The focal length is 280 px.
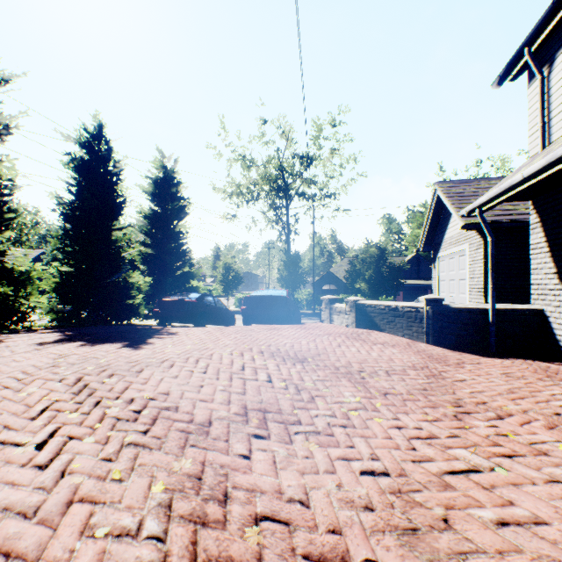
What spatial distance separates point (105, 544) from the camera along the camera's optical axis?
5.12ft

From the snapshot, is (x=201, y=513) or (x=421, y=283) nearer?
(x=201, y=513)

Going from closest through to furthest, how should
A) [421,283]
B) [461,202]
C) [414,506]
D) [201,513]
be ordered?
[201,513] → [414,506] → [461,202] → [421,283]

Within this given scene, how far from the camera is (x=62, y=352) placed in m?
5.45

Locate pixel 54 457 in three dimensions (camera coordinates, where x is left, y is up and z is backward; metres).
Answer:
(1.82, -1.42, -2.26)

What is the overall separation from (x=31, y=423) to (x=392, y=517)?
3.28 meters

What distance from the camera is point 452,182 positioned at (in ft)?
37.4

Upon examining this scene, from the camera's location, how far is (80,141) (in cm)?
1366

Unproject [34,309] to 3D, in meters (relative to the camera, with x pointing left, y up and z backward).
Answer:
(8.44, -0.98, -9.63)

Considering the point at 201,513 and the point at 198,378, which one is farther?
the point at 198,378

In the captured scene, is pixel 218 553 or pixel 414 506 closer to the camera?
pixel 218 553

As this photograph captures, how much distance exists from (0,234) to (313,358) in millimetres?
11635

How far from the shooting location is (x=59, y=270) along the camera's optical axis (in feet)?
41.9

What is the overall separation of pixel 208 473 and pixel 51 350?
17.5 ft

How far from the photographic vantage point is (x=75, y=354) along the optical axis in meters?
5.30

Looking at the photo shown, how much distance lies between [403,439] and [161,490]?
214 cm

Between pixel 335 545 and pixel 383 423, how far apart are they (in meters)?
1.57

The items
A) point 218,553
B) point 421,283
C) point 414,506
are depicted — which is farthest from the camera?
point 421,283

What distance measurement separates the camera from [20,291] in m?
9.30

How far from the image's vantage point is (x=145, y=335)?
7.30 metres

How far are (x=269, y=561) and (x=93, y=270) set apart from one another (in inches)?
594

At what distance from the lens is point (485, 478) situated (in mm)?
2189

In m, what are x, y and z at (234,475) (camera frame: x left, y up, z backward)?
(0.36, -1.47, -2.12)
